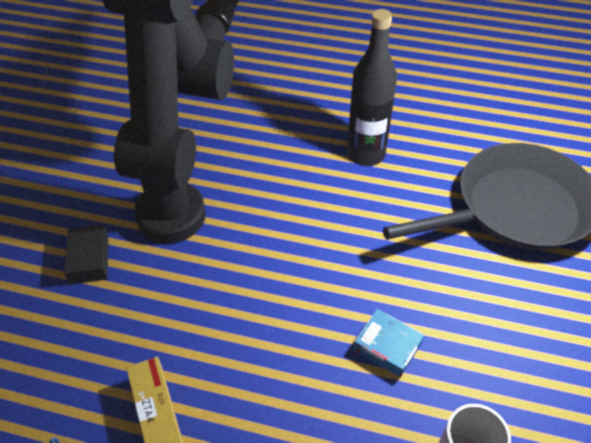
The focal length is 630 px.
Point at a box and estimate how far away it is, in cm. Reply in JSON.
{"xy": [87, 255], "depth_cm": 102.8}
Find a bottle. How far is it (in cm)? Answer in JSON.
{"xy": [372, 97], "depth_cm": 106.9}
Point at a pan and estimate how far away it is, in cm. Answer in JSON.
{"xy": [518, 198], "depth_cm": 113.9}
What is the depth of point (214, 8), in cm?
106.7
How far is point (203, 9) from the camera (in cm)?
109.1
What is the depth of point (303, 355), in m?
0.949
